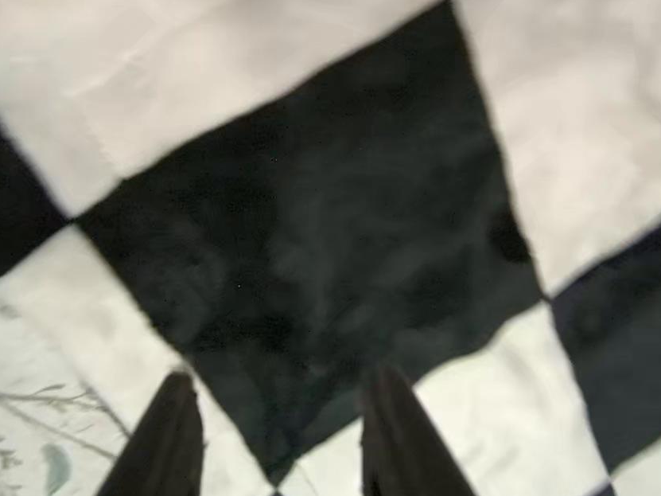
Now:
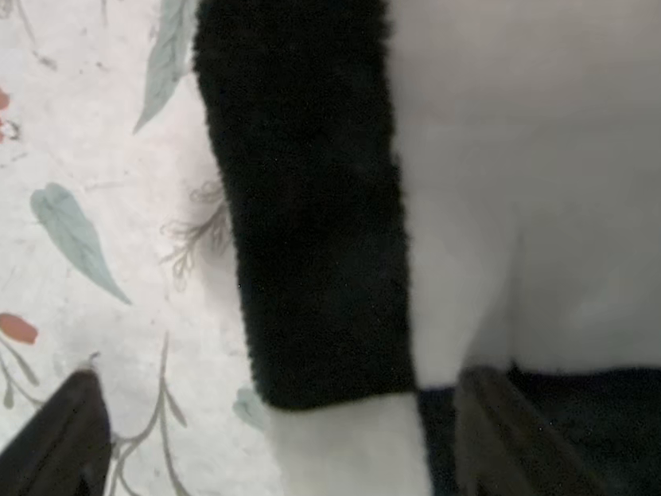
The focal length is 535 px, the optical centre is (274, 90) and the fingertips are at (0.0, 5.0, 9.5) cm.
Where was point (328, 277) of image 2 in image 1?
out of view
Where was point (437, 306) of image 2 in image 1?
[54, 169]
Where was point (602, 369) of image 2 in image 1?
[164, 155]
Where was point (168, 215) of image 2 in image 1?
out of view
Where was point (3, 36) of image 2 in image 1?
out of view
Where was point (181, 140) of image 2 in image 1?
out of view
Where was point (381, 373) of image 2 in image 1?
[46, 222]
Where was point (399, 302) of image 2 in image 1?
[31, 178]
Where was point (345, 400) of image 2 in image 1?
[34, 249]
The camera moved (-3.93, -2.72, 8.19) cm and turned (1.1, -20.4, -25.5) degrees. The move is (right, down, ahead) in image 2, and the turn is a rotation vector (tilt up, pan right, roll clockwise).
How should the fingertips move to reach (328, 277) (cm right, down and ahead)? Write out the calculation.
In image 1: out of view, so can't triangulate
Depth by eye ≈ 9.2 cm
Right of the camera ≈ 0.9 cm
Down from the camera ≈ 3.0 cm
From the fingertips = (right, down, depth) − fingertips = (0.9, 3.0, 9.2) − (0.0, 5.0, 9.5) = (0.9, -2.0, -0.3) cm
If I closed now, would that point be between the fingertips? no
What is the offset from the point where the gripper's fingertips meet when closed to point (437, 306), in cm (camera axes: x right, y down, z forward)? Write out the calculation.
In image 1: (54, 169)
Lens distortion: small
Corrected for the turn = (54, 169) rotated by (-1.1, 20.4, 25.5) degrees = (237, 118)
Shift in x = 237 − 437 = -200 px
Pixels from centre = 237 − 274 = -37 px
Depth = (focal length × move right − pixels from centre × move ahead) ÷ shift = (535 × (-3.93) − (-37) × 8.19) ÷ (-200) = (-2102.55 − (-303.03)) ÷ (-200) = -1799.52 ÷ (-200) = 9.0 cm
Right of the camera ≈ 2.7 cm
Down from the camera ≈ 3.4 cm
From the fingertips = (right, down, depth) − fingertips = (2.7, 3.4, 9.0) − (0.0, 5.0, 9.5) = (2.7, -1.6, -0.5) cm
If I closed now, would that point be between the fingertips? maybe
